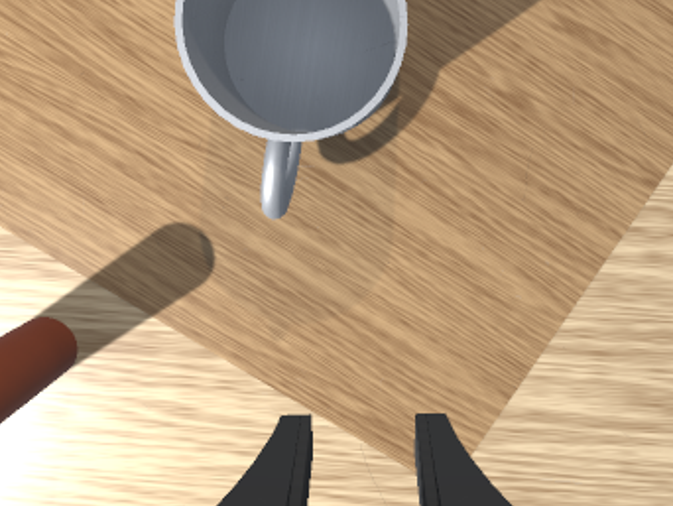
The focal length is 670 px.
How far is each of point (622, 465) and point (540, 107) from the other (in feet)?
0.666

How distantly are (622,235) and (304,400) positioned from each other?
0.192 m

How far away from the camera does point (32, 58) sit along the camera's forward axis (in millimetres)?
343

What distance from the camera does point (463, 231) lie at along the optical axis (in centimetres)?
34.6

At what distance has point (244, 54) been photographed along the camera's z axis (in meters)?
0.332

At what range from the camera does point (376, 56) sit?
1.077ft

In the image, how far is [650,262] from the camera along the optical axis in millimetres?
344

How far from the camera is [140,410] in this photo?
37.6cm

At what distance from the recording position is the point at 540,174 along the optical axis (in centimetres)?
33.8

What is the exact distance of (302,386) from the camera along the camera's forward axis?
1.205 ft

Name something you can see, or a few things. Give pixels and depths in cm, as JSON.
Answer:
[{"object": "mug", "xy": [290, 30], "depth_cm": 32.9}]

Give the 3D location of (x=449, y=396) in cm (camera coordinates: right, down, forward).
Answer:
(6.2, 7.8, 36.4)

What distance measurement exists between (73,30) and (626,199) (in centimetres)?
29.5

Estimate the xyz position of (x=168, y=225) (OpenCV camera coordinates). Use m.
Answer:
(-0.087, -0.015, 0.355)
